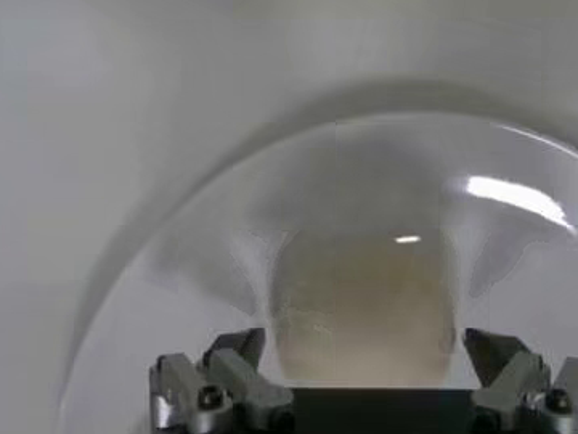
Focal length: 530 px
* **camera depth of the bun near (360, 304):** 247mm
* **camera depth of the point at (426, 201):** 241mm
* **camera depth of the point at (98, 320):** 232mm
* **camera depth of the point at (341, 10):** 258mm
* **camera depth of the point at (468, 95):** 255mm
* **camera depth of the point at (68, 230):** 257mm
